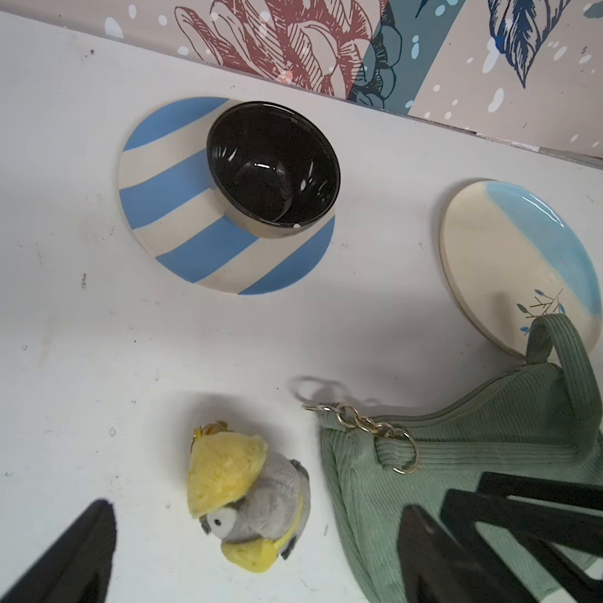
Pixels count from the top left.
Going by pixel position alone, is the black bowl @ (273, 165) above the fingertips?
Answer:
Yes.
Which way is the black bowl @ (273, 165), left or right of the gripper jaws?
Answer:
Looks like right.
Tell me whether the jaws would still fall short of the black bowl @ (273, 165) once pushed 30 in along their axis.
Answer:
No
